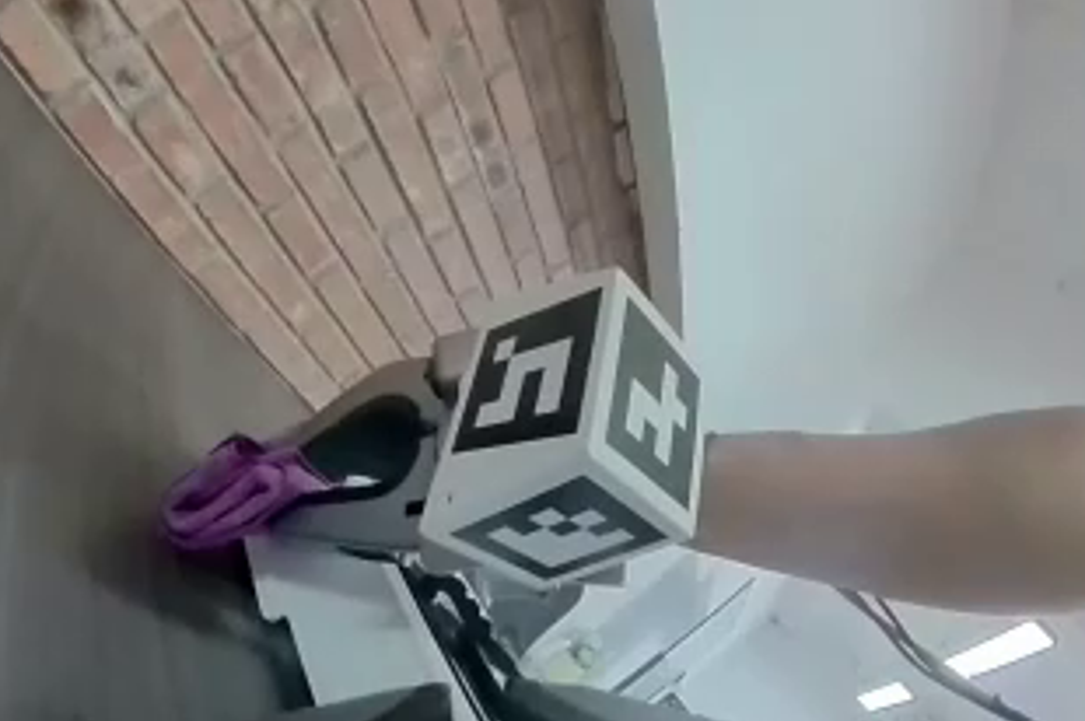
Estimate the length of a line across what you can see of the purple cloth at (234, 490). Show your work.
Actual size ~ 4.4 cm
Endpoints: (212, 453), (260, 531)
Size in the image = sqrt((260 - 212)**2 + (531 - 453)**2) = 92 px
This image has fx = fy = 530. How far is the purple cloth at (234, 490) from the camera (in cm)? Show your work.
Distance from the camera = focal length * actual size / size in the image = 530 * 4.4 / 92 = 25.3 cm
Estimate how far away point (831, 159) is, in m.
0.94
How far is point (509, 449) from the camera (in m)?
0.15
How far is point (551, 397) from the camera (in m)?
0.15
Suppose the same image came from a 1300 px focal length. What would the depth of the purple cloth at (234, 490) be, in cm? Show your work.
Distance from the camera = focal length * actual size / size in the image = 1300 * 4.4 / 92 = 62.2 cm
